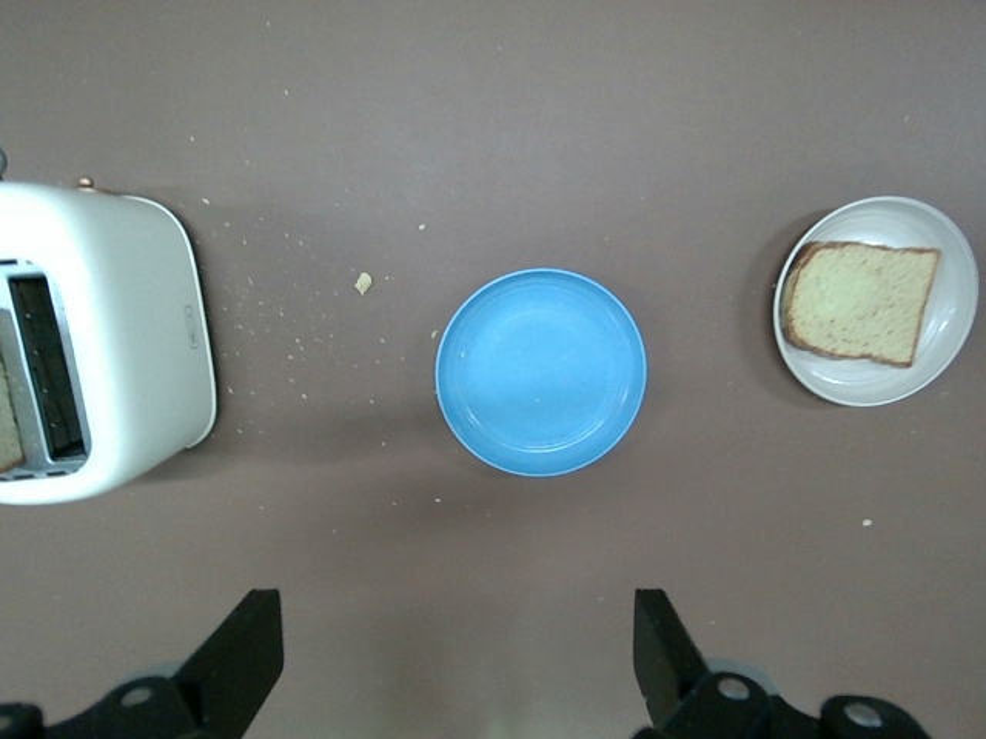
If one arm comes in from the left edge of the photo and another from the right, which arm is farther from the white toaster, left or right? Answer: right
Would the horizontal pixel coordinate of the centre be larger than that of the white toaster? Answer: yes
